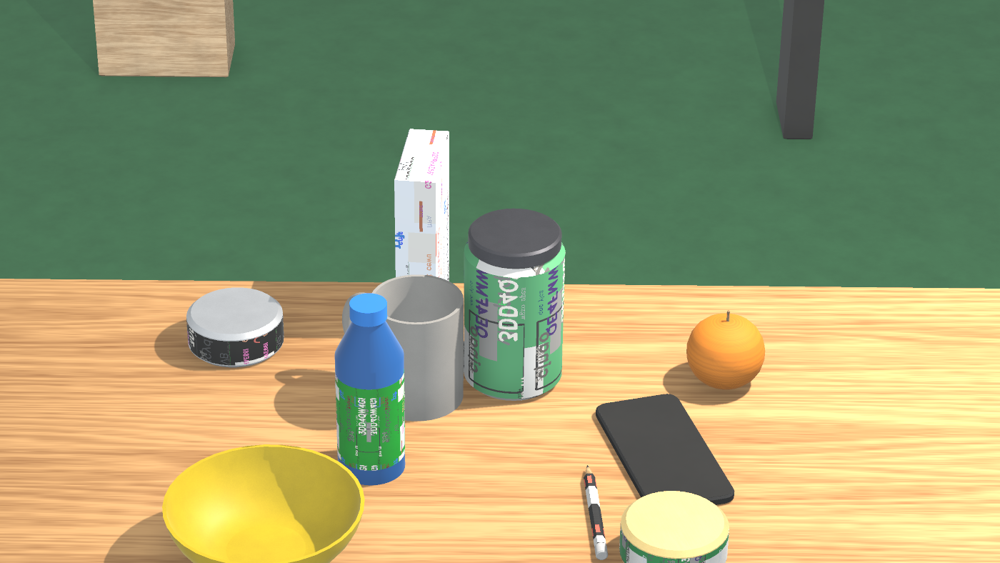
(1) From the camera, how far is the bowl located at 263,506?
Solution: The bowl located at 263,506 appears at a camera distance of 2.01 m.
(2) i need the depth for the can located at 673,530
Solution: From the lens, the can located at 673,530 is about 1.94 m away.
(3) Tell me if the bottle located at 370,394 is nearer to the camera than 3 m. Answer yes or no.
Solution: Yes
(4) Judging from the image, how far is the can located at 673,530 from the box located at 423,205?
Solution: distance from the can located at 673,530 to the box located at 423,205 is roughly 0.40 m
(5) In three-dimensional space, how far apart are the bottle located at 370,394 and the bowl located at 263,506?
Solution: The 3D distance between the bottle located at 370,394 and the bowl located at 263,506 comes to 0.12 m.
(6) Distance, the spot at 803,427 to the spot at 538,229?
Solution: The segment joining the spot at 803,427 and the spot at 538,229 has a length of 0.28 m.
